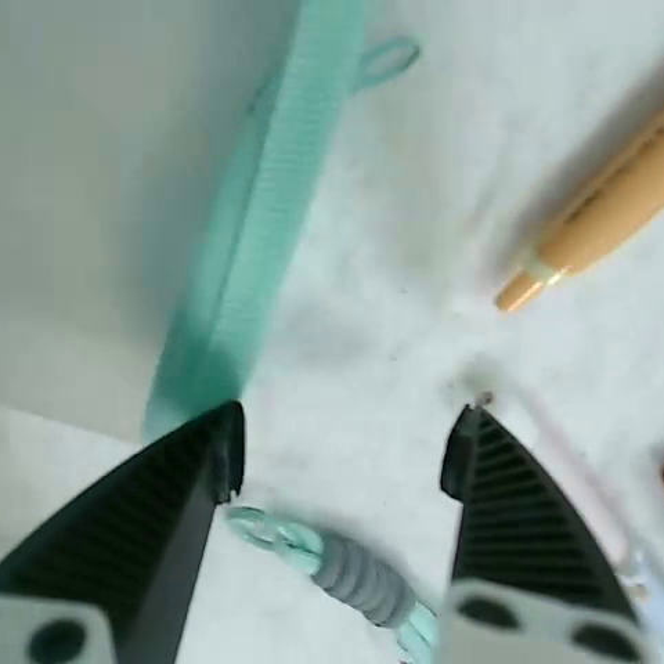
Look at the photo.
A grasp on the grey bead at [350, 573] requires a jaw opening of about 17 mm.
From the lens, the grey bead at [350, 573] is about 186 mm away.
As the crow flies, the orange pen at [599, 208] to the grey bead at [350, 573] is 123 mm.
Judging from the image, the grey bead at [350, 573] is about 33 mm long.
